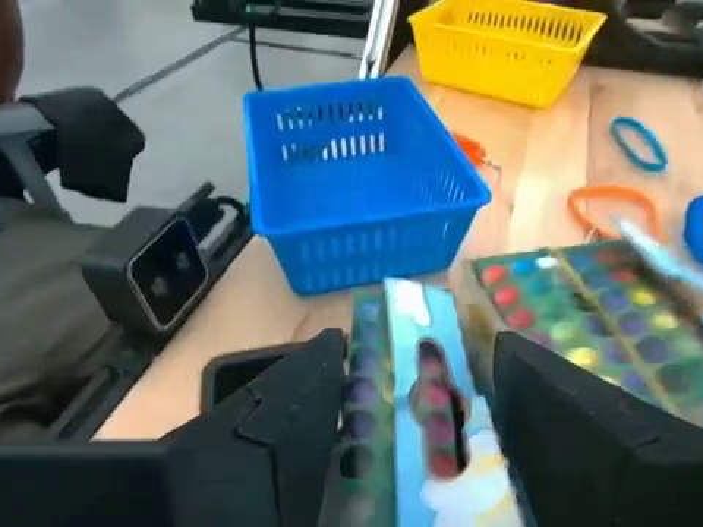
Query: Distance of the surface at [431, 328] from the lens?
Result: Estimated at 0.10 m.
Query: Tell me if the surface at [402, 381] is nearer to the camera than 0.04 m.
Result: Nope.
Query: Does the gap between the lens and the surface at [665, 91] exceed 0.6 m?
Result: Nope.
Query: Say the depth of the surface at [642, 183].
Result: About 0.32 m.
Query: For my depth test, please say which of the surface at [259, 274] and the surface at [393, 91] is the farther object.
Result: The farther one is the surface at [393, 91].
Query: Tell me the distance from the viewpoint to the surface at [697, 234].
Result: Depth: 0.27 m.
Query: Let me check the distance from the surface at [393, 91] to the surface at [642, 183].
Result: Around 0.19 m, point to point.
